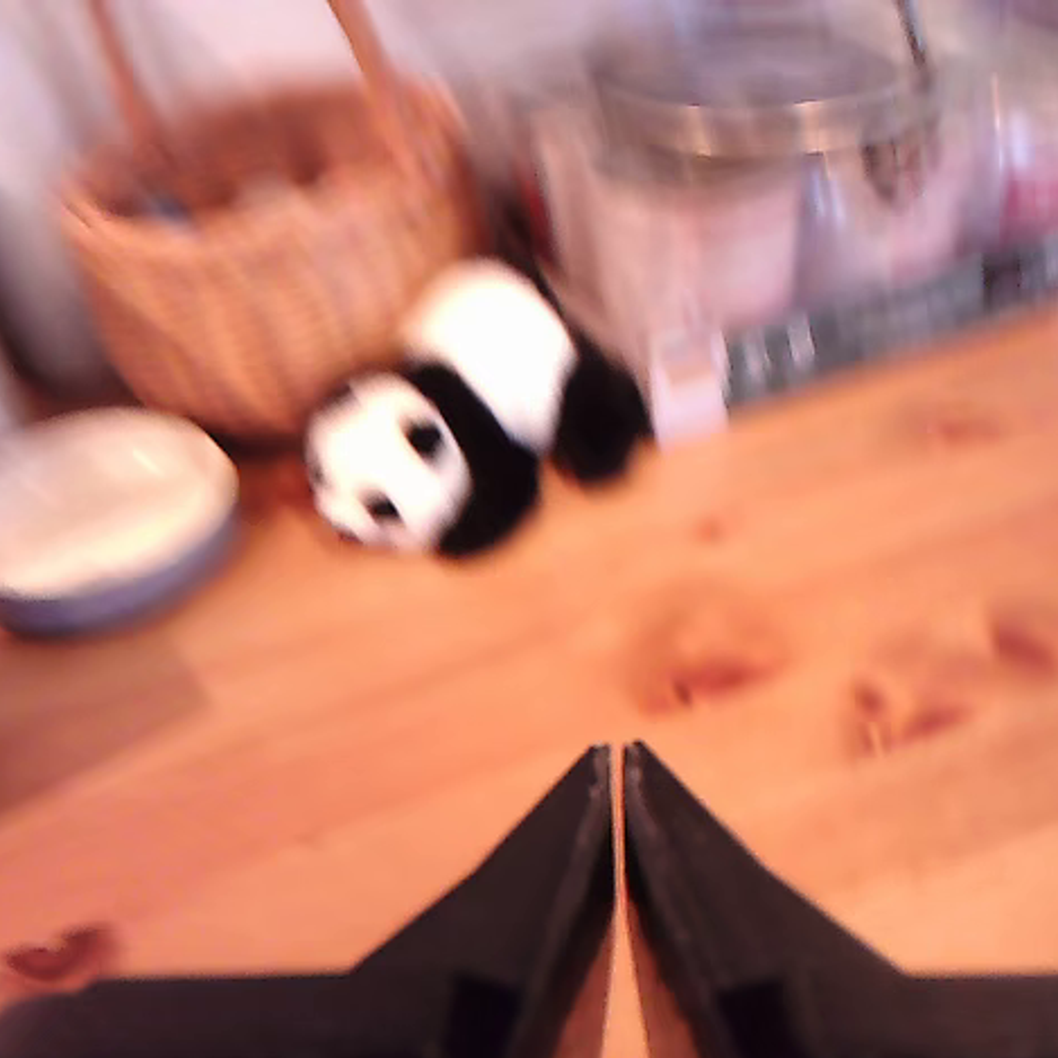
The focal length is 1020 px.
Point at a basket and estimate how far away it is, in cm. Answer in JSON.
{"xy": [258, 237], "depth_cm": 44.7}
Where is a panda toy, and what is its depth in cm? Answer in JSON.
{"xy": [427, 450], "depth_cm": 44.7}
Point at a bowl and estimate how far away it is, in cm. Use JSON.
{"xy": [93, 517], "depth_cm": 46.3}
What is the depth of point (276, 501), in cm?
49.7
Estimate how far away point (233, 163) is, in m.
0.56
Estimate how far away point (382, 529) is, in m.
0.45
